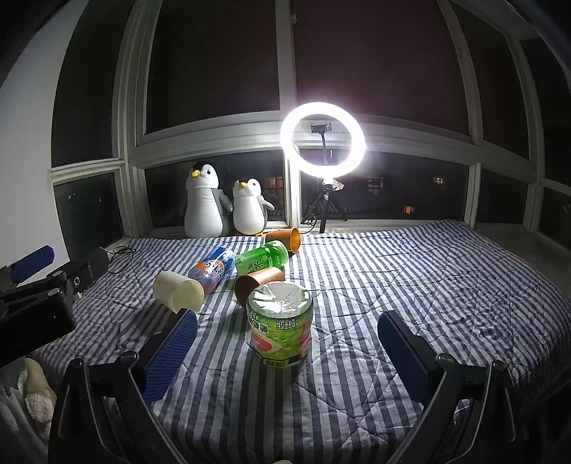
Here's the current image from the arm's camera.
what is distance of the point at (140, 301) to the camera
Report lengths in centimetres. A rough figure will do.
Estimated at 42 cm.

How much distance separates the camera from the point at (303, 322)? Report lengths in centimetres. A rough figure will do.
That's 25 cm.

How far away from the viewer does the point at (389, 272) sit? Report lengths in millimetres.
The point at (389, 272) sits about 506 mm away.

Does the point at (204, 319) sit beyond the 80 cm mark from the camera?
no

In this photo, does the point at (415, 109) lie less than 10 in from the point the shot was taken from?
no

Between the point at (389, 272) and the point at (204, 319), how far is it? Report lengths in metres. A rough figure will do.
Around 0.44 m.

